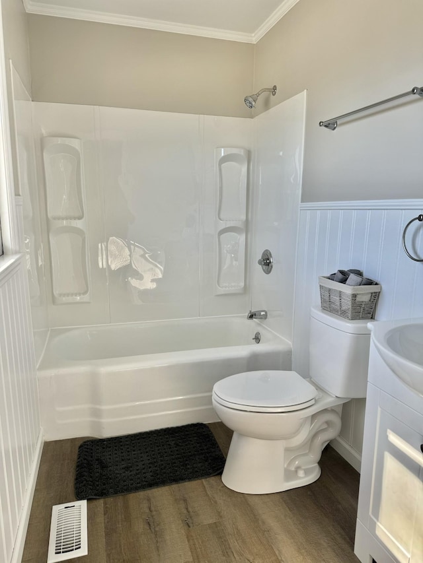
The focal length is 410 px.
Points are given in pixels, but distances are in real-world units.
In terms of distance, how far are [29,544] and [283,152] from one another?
2394 mm

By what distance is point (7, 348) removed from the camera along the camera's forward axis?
1.46 metres

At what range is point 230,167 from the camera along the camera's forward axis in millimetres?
3068

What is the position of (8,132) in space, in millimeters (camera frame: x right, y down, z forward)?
(-853, -626, 1723)

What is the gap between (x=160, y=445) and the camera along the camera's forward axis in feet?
7.36

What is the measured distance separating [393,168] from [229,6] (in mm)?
1603

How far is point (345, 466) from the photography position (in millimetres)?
2090

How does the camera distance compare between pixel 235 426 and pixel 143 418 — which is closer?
pixel 235 426

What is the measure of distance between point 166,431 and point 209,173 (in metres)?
1.81

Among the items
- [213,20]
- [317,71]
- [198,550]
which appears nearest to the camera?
[198,550]

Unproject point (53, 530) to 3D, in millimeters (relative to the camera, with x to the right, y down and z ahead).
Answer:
(-634, 1005, 1646)

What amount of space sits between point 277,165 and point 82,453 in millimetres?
2064

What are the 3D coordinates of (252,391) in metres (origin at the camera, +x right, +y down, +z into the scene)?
(0.19, 0.51, 1.90)

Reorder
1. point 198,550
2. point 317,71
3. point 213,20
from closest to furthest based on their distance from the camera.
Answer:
1. point 198,550
2. point 317,71
3. point 213,20

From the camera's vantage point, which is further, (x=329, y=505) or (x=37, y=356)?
(x=37, y=356)

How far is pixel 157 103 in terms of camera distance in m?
2.87

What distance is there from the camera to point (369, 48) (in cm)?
181

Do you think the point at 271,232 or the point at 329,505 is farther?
the point at 271,232

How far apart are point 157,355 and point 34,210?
1153mm

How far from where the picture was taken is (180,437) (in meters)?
2.32

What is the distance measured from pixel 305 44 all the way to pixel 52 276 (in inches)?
84.2

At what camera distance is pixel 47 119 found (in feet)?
8.73

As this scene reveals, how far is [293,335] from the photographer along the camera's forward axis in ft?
8.41
